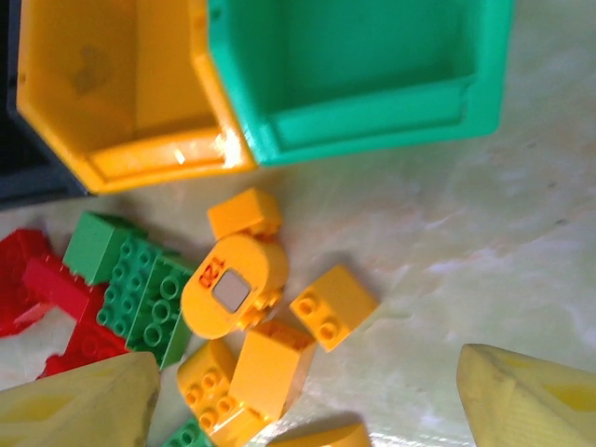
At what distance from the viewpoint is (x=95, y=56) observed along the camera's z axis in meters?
0.240

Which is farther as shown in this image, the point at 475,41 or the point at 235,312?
the point at 235,312

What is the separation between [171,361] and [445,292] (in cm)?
17.1

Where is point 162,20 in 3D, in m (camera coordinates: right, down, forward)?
(-0.104, -0.152, 0.269)

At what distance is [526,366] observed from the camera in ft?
0.249

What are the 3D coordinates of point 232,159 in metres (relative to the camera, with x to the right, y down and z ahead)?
(-0.038, -0.035, 0.200)

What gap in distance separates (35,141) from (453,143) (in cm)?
24.5

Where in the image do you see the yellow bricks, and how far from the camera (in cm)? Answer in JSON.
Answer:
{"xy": [235, 282], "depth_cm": 19.9}

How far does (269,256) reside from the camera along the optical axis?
199 mm

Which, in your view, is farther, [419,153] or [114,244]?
[114,244]

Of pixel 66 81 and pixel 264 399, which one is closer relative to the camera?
pixel 264 399

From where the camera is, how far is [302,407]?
0.213m

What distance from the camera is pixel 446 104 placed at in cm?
16.1

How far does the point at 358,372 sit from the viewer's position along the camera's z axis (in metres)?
0.204

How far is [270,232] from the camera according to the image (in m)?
0.217

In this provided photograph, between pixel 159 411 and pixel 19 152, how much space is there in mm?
201

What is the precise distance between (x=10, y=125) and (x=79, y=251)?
9.5 cm

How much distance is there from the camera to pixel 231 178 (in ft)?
0.796
